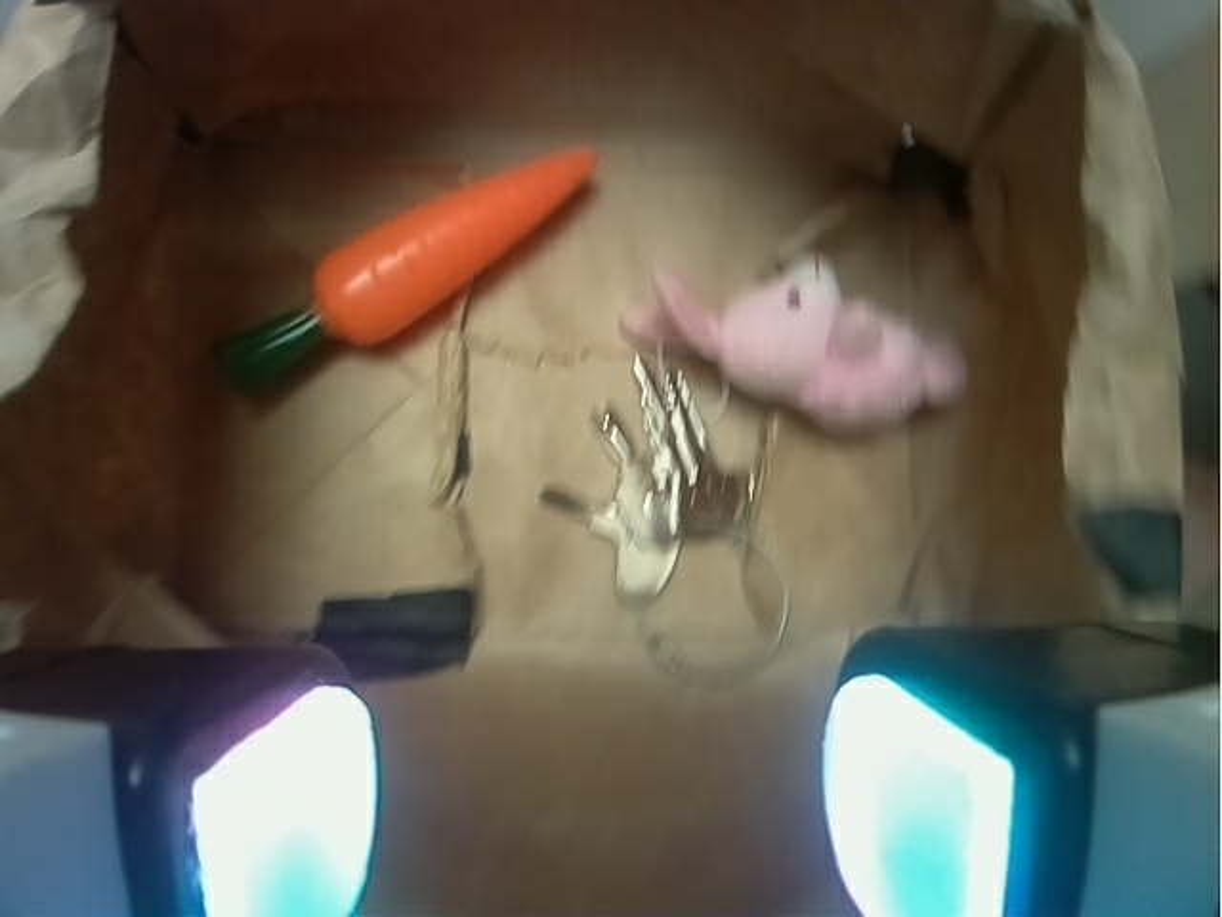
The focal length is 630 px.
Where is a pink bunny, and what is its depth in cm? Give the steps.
Position in the image: (795, 344)
Opposite edges: (773, 400), (830, 266)
Size in the image = sqrt((830 - 773)^2 + (400 - 266)^2) = 146 px
Actual size: about 4.2 cm
Depth = focal length * actual size / size in the image = 630 * 4.2 / 146 = 18.1 cm
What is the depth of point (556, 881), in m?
0.201
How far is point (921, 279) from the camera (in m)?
0.208
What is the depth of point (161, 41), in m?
0.147
